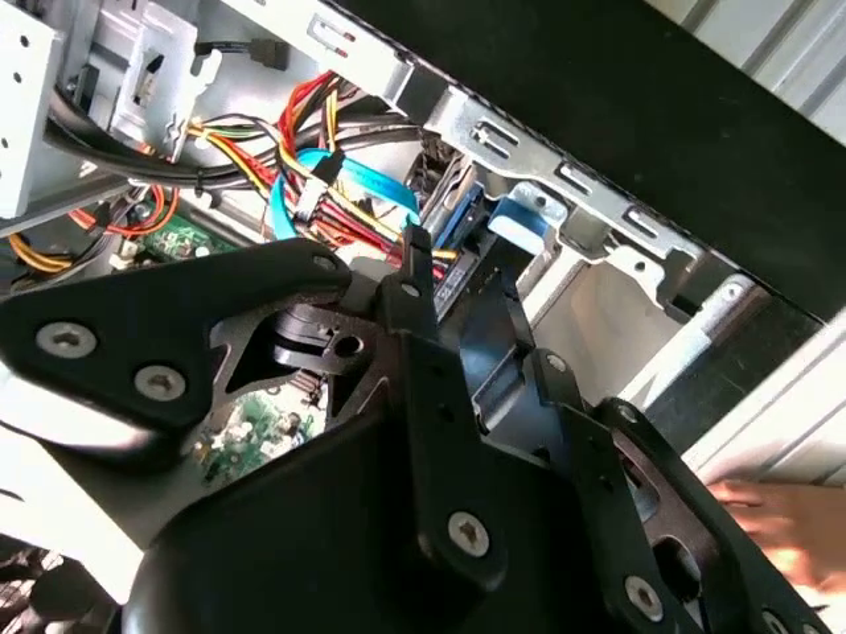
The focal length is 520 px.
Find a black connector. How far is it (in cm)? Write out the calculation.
Pixel: (271, 53)
Edge pixels: (249, 48), (289, 57)
Apparent span = sqrt((289 - 249)^2 + (57 - 48)^2) = 41 px
Actual span: about 2.1 cm
Distance = focal length * actual span / apparent span = 520 * 2.1 / 41 = 26.6 cm
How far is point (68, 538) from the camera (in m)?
0.068
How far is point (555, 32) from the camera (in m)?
0.116
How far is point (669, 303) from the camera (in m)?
0.149
